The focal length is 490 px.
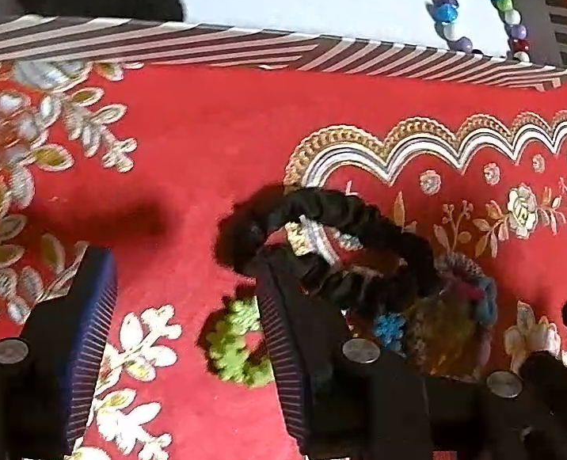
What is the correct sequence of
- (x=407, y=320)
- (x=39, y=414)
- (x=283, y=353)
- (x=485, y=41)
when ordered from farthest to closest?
(x=485, y=41)
(x=407, y=320)
(x=283, y=353)
(x=39, y=414)

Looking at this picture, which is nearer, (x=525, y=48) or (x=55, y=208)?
(x=55, y=208)

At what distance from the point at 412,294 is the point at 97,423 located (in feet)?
0.39

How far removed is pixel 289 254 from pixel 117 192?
0.218ft

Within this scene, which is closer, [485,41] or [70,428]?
[70,428]

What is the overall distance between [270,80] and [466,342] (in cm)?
14.6

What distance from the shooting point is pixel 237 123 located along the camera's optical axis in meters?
0.17

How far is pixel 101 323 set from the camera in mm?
102

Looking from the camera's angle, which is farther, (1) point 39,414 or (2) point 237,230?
(2) point 237,230

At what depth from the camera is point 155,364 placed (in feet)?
0.51

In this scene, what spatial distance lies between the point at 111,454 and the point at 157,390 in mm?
29

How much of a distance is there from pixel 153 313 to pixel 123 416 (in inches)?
1.49

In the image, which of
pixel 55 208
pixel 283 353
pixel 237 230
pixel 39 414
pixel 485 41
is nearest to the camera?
pixel 39 414

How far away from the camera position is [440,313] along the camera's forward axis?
0.20 metres

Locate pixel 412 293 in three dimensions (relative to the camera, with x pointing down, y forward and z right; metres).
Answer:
(0.024, 0.176, 0.048)

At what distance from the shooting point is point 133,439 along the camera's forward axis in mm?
151

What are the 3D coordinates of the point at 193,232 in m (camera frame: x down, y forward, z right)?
(0.001, 0.163, -0.030)

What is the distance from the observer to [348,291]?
0.560 ft

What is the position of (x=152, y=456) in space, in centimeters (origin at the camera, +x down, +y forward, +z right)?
(8.1, 15.4, -4.1)

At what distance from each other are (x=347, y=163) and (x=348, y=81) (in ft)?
0.11

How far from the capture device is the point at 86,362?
0.282ft

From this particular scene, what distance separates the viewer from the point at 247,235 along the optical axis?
6.48 inches

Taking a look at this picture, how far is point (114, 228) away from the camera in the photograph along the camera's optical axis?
15.2 centimetres
